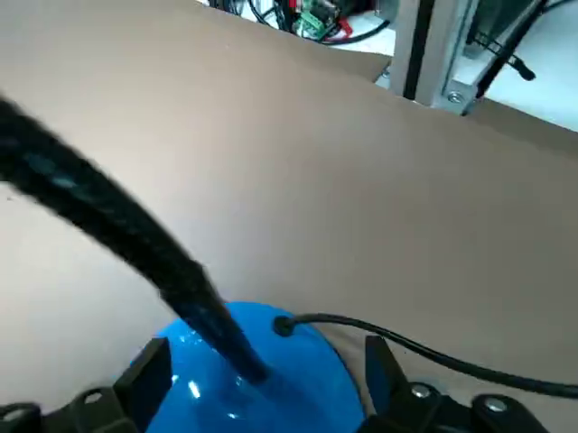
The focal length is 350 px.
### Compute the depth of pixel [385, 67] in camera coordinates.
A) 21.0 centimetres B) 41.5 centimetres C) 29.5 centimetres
C

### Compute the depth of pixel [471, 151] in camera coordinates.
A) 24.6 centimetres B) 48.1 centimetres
A

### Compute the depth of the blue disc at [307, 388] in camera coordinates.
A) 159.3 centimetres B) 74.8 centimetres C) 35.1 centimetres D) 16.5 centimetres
D

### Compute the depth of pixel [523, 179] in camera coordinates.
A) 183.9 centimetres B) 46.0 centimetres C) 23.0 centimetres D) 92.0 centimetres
C

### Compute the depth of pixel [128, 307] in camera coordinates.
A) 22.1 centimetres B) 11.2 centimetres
A

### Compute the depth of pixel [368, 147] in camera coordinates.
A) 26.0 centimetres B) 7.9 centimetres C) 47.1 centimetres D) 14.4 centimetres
A

